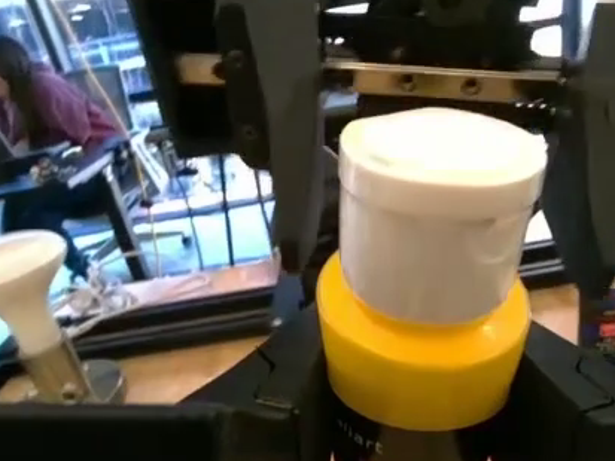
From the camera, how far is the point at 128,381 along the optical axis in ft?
1.668

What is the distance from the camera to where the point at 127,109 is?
2.381 metres

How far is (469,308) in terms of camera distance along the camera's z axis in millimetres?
63

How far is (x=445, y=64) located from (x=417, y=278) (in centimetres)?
10.9

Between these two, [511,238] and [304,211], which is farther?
[304,211]

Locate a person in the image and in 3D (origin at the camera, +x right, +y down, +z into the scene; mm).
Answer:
[18,97], at (-1090, -507, 1934)

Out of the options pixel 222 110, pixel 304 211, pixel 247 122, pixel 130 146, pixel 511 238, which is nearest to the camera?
pixel 511 238

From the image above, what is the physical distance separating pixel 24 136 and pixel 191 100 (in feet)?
6.997

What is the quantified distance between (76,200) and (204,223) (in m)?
0.766

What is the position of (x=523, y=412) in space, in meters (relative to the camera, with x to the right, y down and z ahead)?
(0.033, 0.028, 0.071)

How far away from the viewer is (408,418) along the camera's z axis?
0.223ft

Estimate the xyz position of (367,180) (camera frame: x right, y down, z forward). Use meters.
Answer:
(0.007, -0.006, 0.059)

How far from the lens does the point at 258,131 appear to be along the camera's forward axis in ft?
0.500

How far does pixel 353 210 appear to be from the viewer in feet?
0.208

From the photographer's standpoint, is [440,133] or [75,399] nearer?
[440,133]

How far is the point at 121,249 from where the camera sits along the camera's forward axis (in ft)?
6.766

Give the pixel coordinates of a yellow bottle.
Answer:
(426, 313)

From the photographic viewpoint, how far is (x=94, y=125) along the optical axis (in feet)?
7.052

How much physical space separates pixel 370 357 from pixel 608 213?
6.2 cm
